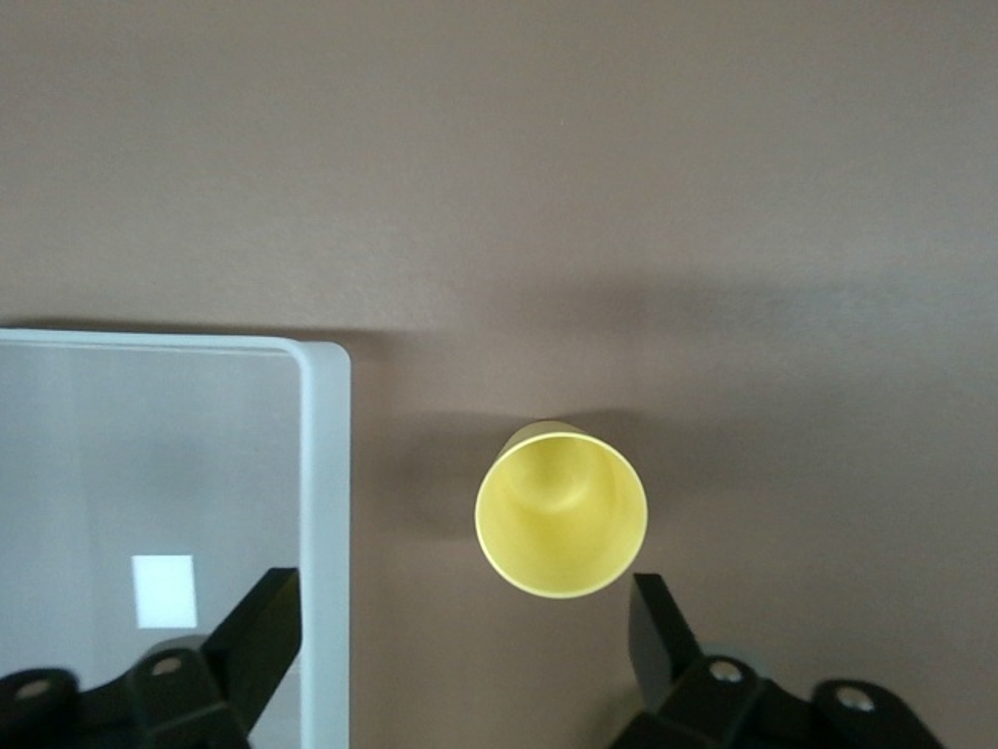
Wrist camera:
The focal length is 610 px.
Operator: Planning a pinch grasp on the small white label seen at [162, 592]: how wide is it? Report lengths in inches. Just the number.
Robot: 1.4
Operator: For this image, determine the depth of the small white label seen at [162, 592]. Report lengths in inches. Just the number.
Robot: 14.2
